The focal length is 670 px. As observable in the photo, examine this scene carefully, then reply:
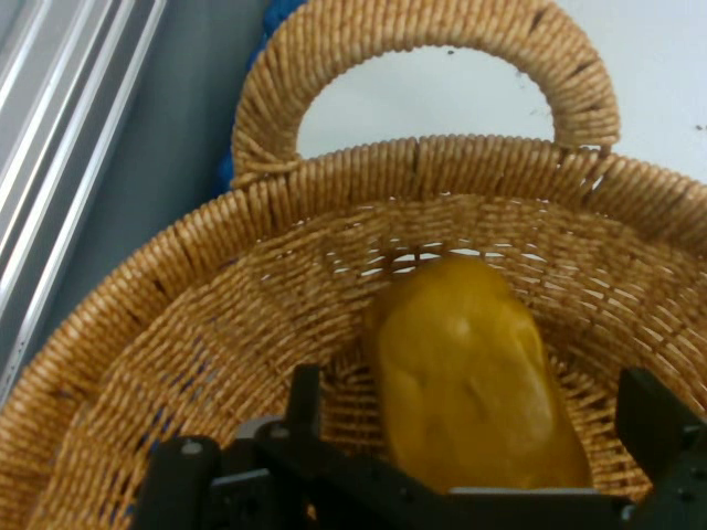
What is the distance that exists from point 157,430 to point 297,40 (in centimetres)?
12.9

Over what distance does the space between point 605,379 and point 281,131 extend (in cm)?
13.7

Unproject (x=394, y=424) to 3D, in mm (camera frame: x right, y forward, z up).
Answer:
(11, 185, -44)

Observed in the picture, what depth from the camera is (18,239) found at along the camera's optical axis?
1.094 ft

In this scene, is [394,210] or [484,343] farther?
[394,210]

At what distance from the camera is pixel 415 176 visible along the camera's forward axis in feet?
0.640

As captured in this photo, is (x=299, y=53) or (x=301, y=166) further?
(x=301, y=166)

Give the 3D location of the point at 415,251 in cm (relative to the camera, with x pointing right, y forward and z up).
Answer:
(2.1, 22.2, 0.4)

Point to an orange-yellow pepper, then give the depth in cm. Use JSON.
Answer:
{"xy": [471, 374], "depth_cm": 18.3}

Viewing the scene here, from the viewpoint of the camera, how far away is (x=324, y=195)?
0.645 ft

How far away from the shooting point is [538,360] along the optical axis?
7.23 inches

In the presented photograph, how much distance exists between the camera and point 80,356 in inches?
7.30

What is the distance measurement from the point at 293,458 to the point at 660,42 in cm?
26.5

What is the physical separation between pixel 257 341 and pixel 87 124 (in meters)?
0.203

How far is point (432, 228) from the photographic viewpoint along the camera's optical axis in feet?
0.703

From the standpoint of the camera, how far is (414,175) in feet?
0.640

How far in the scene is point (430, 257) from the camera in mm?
223
